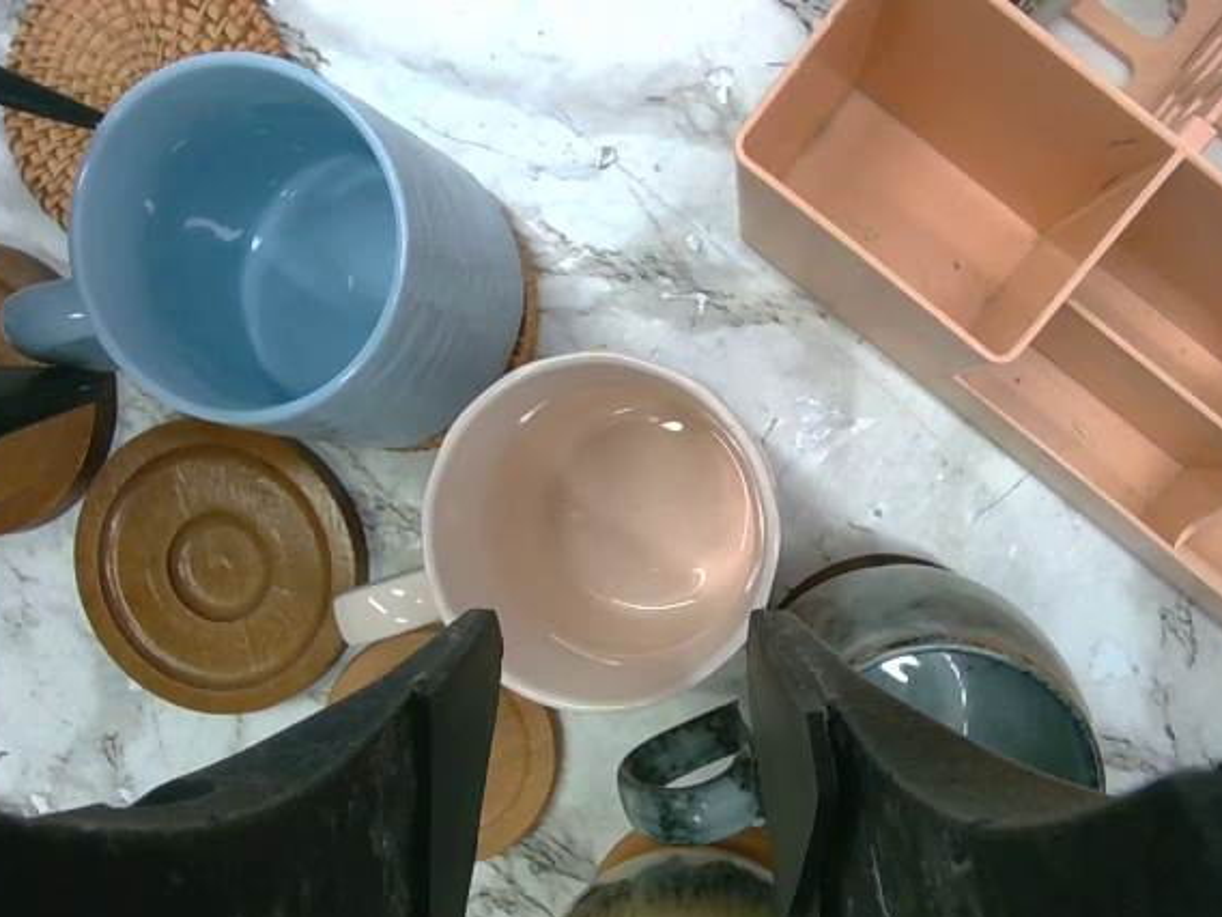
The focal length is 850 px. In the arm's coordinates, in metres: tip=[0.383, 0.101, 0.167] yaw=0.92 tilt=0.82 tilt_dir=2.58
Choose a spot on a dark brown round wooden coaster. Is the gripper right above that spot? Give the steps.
Dark brown round wooden coaster: at (220, 543)
Where the gripper would land: (678, 545)
Offset right in the image: about -0.168 m
Offset up in the image: about 0.000 m
Image right, in the arm's axes = (cos(yaw), sin(yaw)) = (cos(0.92), sin(0.92)) = (0.606, 0.796)
Image up, in the arm's axes = (-sin(yaw), cos(yaw)) = (-0.796, 0.606)
Move = offset right * image right + offset up * image up = -0.168 * (0.606, 0.796) + 0.000 * (-0.796, 0.606) = (-0.102, -0.134) m
Target = tip + move = (0.383, 0.101) + (-0.102, -0.134) = (0.281, -0.033) m
Length of the move = sqrt((-0.102)^2 + (-0.134)^2) = 0.168 m
Lined up (within 0.02 m)? 0.168 >= 0.02, so no
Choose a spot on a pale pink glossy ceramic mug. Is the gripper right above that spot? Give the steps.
Pale pink glossy ceramic mug: at (603, 511)
Where the gripper would land: (678, 545)
Offset right in the image: about -0.025 m
Offset up in the image: about 0.011 m
Image right, in the arm's axes = (cos(yaw), sin(yaw)) = (cos(0.92), sin(0.92)) = (0.606, 0.796)
Image up, in the arm's axes = (-sin(yaw), cos(yaw)) = (-0.796, 0.606)
Move = offset right * image right + offset up * image up = -0.025 * (0.606, 0.796) + 0.011 * (-0.796, 0.606) = (-0.024, -0.013) m
Target = tip + move = (0.383, 0.101) + (-0.024, -0.013) = (0.359, 0.088) m
Length of the move = sqrt((-0.024)^2 + (-0.013)^2) = 0.027 m
Lined up (within 0.02 m)? 0.027 >= 0.02, so no
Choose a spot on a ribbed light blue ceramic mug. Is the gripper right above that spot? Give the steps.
Ribbed light blue ceramic mug: at (297, 274)
Where the gripper would land: (678, 545)
Offset right in the image: about -0.129 m
Offset up in the image: about 0.093 m
Image right, in the arm's axes = (cos(yaw), sin(yaw)) = (cos(0.92), sin(0.92)) = (0.606, 0.796)
Image up, in the arm's axes = (-sin(yaw), cos(yaw)) = (-0.796, 0.606)
Move = offset right * image right + offset up * image up = -0.129 * (0.606, 0.796) + 0.093 * (-0.796, 0.606) = (-0.152, -0.046) m
Target = tip + move = (0.383, 0.101) + (-0.152, -0.046) = (0.231, 0.055) m
Length of the move = sqrt((-0.152)^2 + (-0.046)^2) = 0.159 m
Lined up (within 0.02 m)? 0.159 >= 0.02, so no
